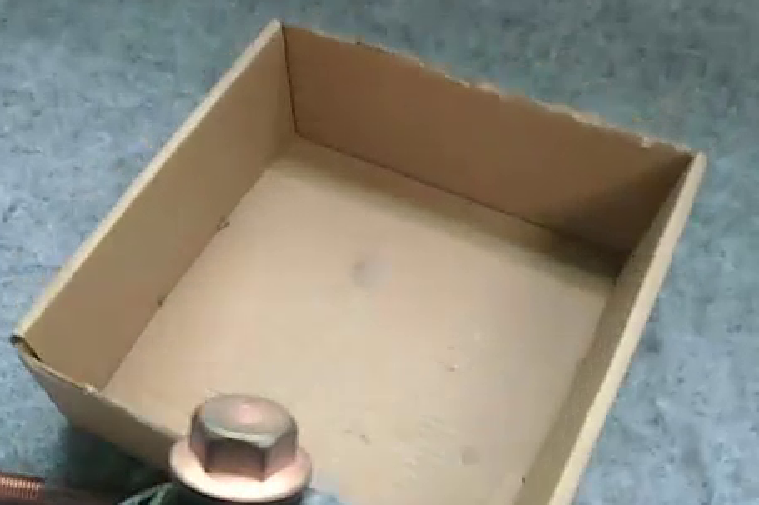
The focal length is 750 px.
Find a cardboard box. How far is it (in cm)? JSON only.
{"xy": [397, 249], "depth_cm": 28.4}
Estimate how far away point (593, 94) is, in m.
0.32
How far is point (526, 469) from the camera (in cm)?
23.9
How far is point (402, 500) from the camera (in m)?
0.24
